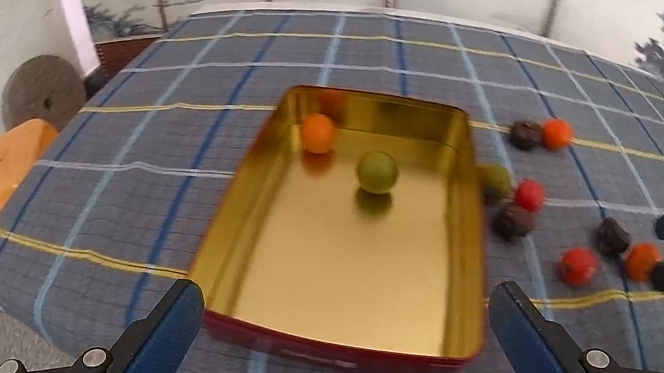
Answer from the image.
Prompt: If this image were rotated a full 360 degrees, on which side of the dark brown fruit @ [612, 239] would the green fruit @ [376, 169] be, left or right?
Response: left

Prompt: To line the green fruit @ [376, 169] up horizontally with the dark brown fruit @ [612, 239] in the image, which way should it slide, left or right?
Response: right

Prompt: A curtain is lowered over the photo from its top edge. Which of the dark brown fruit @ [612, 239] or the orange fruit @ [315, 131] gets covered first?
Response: the orange fruit

